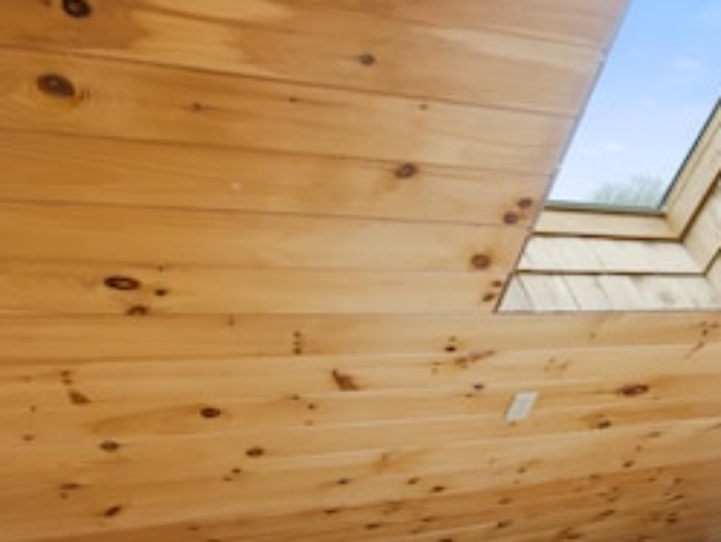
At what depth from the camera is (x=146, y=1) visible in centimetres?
92

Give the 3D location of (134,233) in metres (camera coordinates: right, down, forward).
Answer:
(-0.31, -0.05, 1.15)

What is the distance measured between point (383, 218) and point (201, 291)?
1.04ft

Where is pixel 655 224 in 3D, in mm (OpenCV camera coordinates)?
(679, -104, 1595)

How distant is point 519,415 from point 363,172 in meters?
0.87

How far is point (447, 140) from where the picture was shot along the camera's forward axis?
109 cm

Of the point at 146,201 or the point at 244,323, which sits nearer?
the point at 146,201

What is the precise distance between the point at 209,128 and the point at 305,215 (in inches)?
7.9

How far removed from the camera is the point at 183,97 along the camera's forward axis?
1003mm

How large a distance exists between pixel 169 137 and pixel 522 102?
18.9 inches

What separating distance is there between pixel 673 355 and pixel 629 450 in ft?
1.56

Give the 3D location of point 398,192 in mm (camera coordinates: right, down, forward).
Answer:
(70, -116, 1149)

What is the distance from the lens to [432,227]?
1.21 meters

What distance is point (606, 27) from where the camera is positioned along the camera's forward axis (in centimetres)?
98

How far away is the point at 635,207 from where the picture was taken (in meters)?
1.60

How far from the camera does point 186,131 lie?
104cm

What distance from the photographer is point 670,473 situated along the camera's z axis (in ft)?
7.17

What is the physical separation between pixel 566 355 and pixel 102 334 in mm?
907

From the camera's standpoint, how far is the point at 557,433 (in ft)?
6.04
